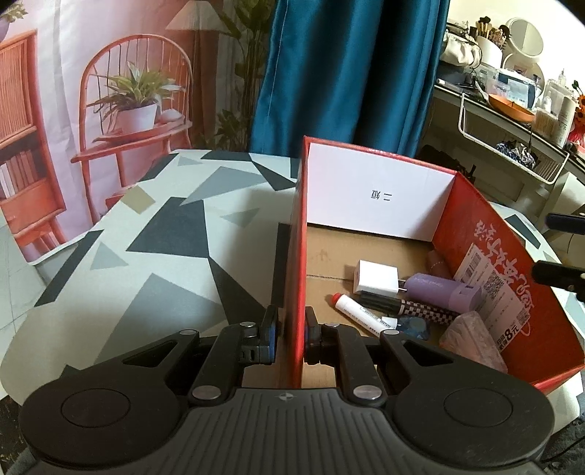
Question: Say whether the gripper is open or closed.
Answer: The gripper looks nearly closed, with only a narrow gap between its fingers.

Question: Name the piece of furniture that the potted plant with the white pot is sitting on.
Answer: A pink chair

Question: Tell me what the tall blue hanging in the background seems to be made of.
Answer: It seems to be made of fabric.

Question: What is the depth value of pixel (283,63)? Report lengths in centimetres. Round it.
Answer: 46

